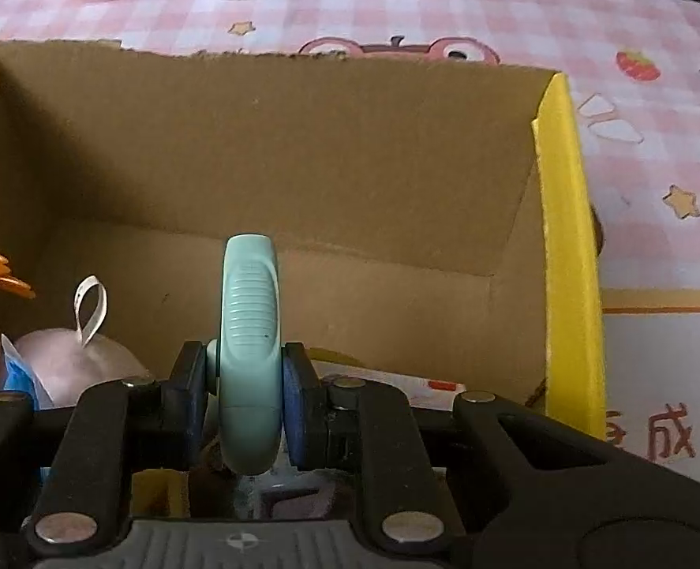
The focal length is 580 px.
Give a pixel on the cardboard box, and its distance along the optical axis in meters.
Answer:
[260, 135], 0.227 meters

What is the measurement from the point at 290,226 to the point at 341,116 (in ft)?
0.24

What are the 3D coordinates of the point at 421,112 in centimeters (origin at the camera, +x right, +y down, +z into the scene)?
(2.7, -6.2, 20.8)

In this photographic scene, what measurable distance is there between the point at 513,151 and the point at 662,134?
210 mm

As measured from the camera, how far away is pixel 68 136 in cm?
24.1

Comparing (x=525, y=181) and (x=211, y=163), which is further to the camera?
(x=211, y=163)

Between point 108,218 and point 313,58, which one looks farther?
point 108,218

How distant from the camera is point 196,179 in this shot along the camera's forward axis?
0.25 meters

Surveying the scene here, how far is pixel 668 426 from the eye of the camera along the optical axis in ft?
0.79

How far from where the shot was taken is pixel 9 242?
25.3 centimetres

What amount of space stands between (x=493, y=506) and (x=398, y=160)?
0.17 meters

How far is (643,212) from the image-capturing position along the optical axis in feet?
1.02

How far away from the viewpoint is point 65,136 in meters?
0.24

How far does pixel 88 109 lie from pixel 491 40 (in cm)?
30.4

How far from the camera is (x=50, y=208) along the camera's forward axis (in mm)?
285

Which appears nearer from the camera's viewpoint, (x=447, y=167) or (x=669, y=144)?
(x=447, y=167)

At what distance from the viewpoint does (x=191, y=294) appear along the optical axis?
274 mm

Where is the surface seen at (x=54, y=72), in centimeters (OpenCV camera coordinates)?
(-12.1, -8.8, 21.1)
